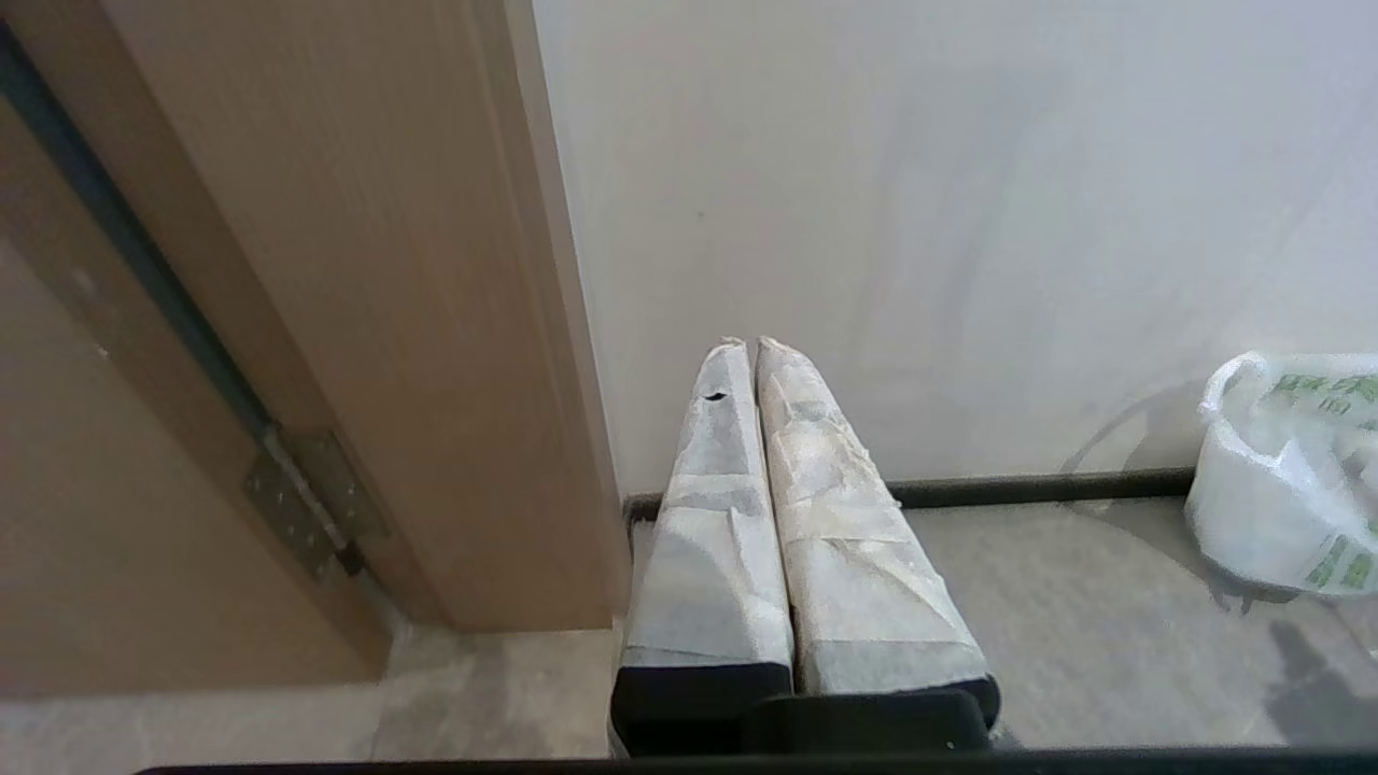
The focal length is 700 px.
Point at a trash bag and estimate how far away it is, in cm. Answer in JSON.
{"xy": [1281, 485], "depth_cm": 66.5}
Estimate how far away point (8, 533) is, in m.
0.555
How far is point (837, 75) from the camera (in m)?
0.532
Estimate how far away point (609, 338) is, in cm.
71.0
